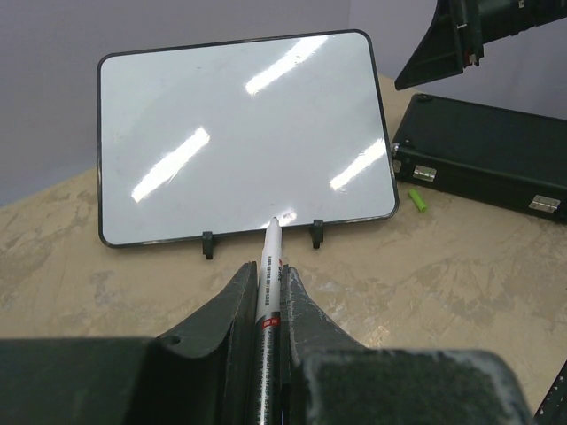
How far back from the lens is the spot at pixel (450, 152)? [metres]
About 0.531 m
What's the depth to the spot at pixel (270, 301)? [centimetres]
About 9.6 cm
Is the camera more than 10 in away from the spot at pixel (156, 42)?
Yes
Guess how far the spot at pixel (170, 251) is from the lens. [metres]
About 0.487 m
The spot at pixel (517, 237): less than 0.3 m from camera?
No
